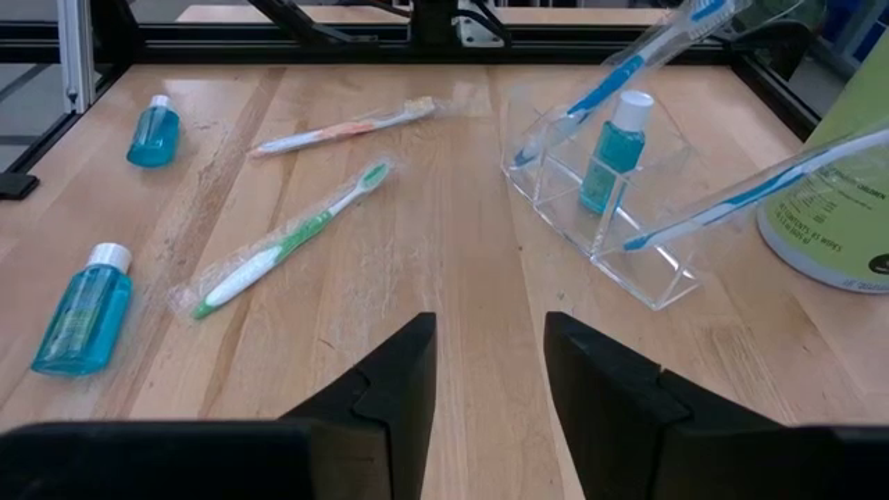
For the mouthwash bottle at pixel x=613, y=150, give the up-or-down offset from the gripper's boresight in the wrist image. Up: 1.2 centimetres
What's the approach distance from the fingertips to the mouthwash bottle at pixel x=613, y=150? 21.9 centimetres
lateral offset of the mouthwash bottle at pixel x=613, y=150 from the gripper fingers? Right: 10.4 centimetres
